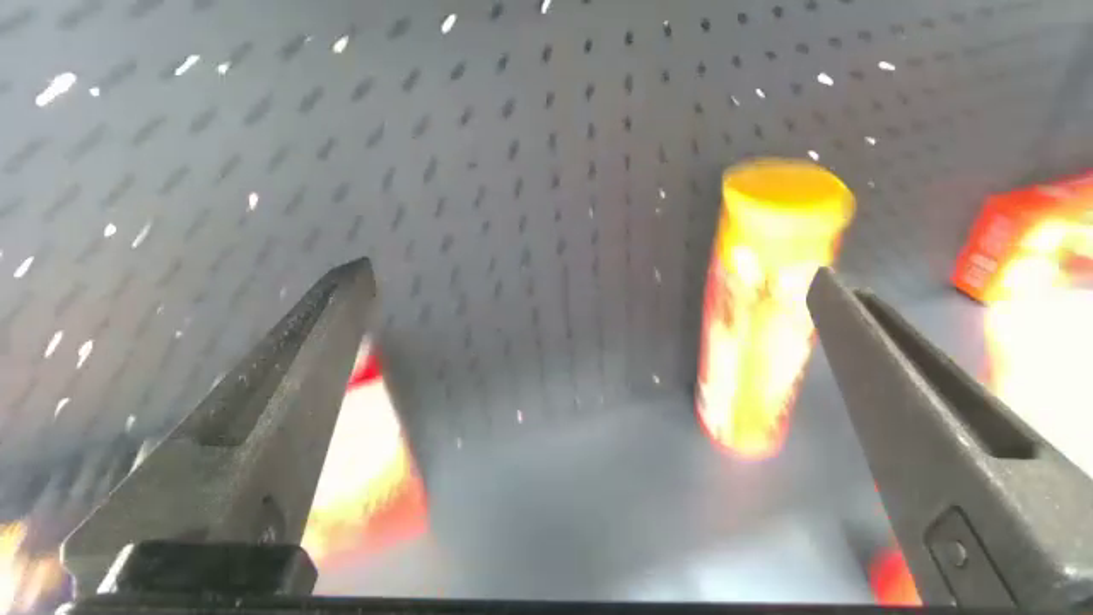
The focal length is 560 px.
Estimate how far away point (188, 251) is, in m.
0.31
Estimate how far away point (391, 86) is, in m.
0.30
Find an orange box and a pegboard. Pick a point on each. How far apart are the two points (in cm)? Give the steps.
Orange box: pixel (1027, 253), depth ≈ 51.3 cm
Pegboard: pixel (484, 142), depth ≈ 33.3 cm
Gap across the image ≈ 48.5 cm
Depth gap = 51.3 - 33.3 = 18.0 cm
Straight-line distance = √(gap across the image² + depth gap²) = √(48.5² + 18.0²) = 51.7 cm
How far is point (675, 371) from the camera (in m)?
0.49
